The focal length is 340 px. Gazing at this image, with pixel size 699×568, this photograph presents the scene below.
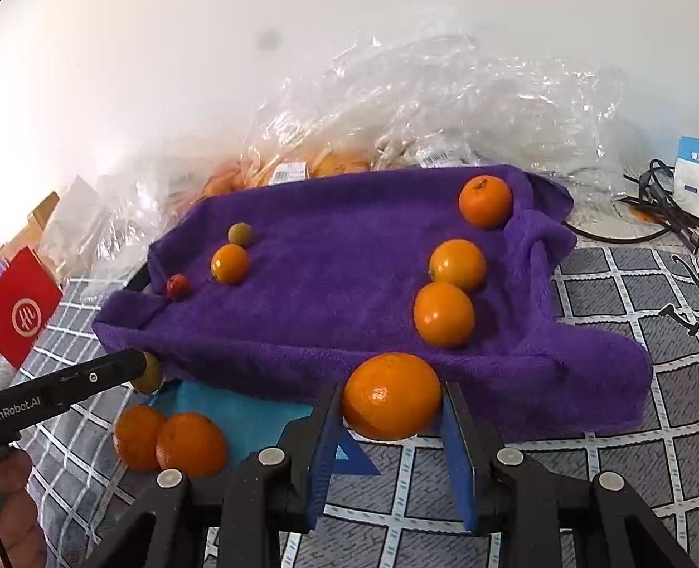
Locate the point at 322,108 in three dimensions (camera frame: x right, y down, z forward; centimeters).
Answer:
(-3.8, -21.5, 38.2)

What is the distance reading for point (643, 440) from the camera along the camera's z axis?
10.0 centimetres

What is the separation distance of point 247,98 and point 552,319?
0.494 m

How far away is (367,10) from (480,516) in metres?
0.473

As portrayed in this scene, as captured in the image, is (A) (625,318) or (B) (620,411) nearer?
(B) (620,411)

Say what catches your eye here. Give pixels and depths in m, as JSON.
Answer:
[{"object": "orange", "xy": [392, 395], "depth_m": 0.102}]

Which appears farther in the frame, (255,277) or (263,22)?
(263,22)

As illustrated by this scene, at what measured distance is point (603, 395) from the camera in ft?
0.367

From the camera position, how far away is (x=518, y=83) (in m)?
0.275

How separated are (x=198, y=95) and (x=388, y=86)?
0.321 m

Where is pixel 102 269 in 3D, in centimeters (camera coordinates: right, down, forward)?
(-33.8, -2.5, 37.7)

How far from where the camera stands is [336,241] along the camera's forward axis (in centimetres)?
28.4

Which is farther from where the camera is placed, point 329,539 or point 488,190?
point 488,190

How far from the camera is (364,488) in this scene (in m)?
0.133

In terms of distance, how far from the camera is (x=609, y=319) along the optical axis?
0.517 feet

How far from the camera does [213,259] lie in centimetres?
26.7

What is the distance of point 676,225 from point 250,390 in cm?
36.3

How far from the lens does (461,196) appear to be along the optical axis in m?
0.249
